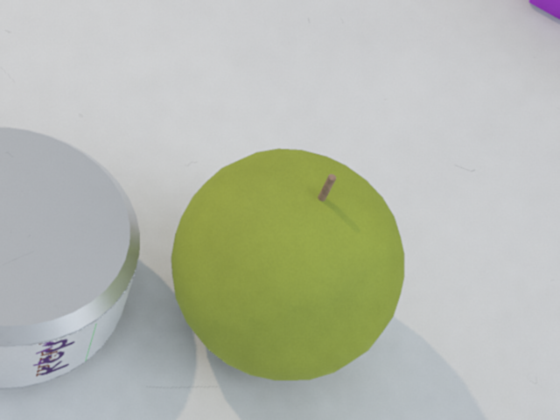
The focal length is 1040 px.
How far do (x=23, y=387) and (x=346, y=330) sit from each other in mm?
103

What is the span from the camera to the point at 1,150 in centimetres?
33.9

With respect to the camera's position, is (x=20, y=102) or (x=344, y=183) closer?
(x=344, y=183)

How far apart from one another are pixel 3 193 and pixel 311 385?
0.402 feet

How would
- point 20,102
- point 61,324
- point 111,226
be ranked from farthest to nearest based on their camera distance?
point 20,102, point 111,226, point 61,324

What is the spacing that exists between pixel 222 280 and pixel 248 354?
0.026 metres

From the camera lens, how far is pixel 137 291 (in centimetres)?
36.3

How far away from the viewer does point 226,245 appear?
0.312m

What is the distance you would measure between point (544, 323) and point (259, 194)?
153 mm

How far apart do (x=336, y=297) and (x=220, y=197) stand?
4.8 centimetres

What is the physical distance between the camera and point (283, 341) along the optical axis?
31.3 cm

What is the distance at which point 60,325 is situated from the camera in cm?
30.8

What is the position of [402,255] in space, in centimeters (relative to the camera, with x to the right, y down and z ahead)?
(3.9, 1.5, 33.4)

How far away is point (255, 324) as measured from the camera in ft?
1.019

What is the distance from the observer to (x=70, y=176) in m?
0.341

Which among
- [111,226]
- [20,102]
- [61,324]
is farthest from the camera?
[20,102]

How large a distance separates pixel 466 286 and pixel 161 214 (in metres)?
0.123

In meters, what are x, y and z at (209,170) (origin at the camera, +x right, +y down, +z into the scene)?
(-0.028, -0.016, 0.407)

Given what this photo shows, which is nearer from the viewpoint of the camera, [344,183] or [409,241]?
[344,183]

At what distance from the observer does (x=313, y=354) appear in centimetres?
31.7

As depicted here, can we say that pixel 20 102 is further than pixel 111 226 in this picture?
Yes

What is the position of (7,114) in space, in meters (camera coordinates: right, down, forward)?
(-0.104, -0.037, 0.395)

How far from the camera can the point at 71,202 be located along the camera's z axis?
33.4cm
